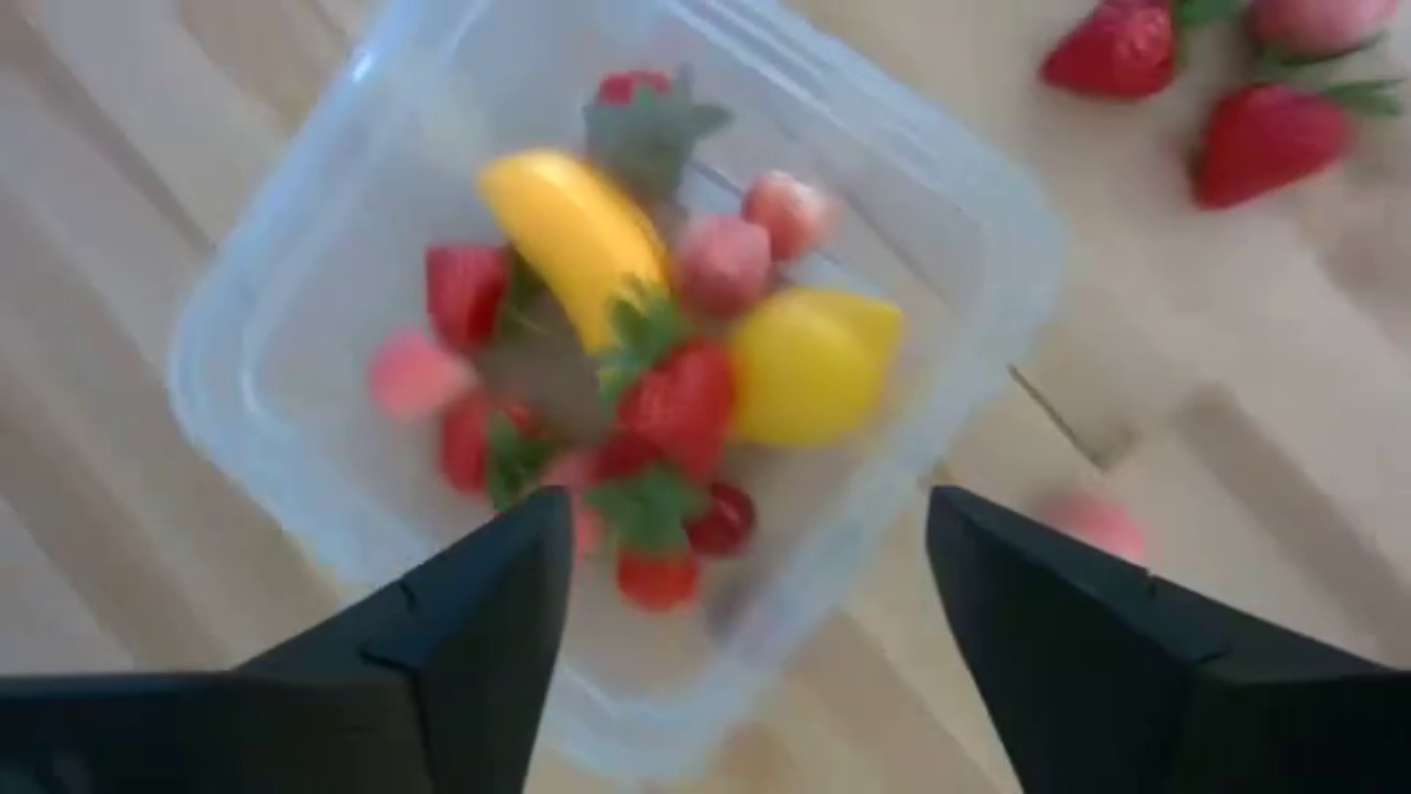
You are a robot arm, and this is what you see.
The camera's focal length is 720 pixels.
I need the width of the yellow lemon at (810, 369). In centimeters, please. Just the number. 4.3
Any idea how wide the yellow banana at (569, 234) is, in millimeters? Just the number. 35
